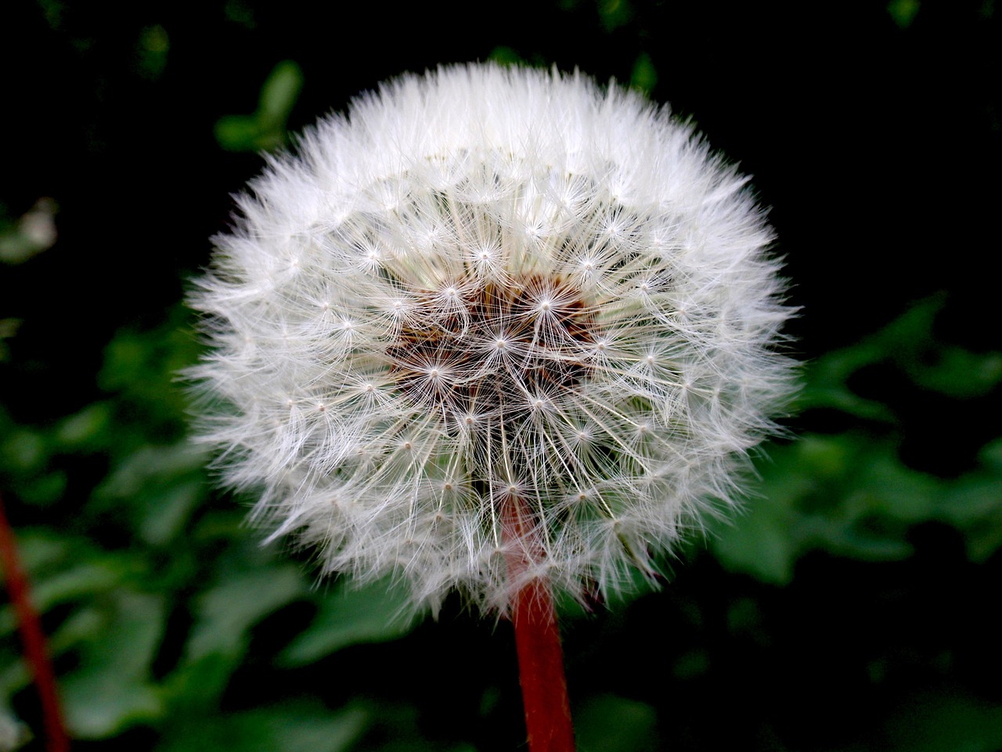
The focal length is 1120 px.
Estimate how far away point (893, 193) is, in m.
0.115
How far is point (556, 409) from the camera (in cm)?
7.9
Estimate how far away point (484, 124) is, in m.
0.084
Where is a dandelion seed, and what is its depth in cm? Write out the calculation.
Position in the image: (492, 334)
Endpoints: (196, 378), (780, 294)
Apparent size = √((780 - 196)² + (378 - 294)²) = 590 px
Physical size ≈ 4.3 cm
Distance from the camera = focal length × physical size / apparent size = 1120 × 4.3 / 590 = 8.2 cm
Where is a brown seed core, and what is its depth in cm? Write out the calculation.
Position in the image: (493, 347)
Endpoints: (391, 369), (595, 325)
Apparent size = √((595 - 391)² + (369 - 325)²) = 209 px
Physical size ≈ 1.5 cm
Distance from the camera = focal length × physical size / apparent size = 1120 × 1.5 / 209 = 8.0 cm
